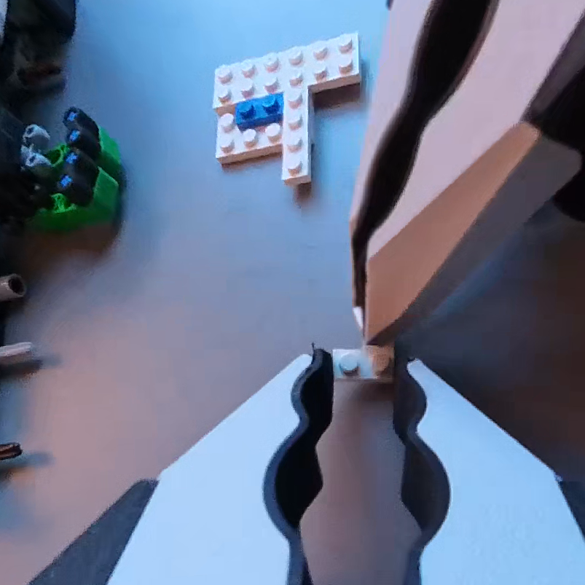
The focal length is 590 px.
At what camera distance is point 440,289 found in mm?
125

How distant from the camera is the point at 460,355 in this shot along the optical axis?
14.8cm

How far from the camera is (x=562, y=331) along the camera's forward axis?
0.463 ft

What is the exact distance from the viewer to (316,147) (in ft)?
0.65

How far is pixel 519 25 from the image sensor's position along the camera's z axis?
0.333 ft

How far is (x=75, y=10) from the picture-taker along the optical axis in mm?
271

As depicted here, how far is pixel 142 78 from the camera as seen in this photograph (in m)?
0.24

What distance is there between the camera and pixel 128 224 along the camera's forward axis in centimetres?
21.1
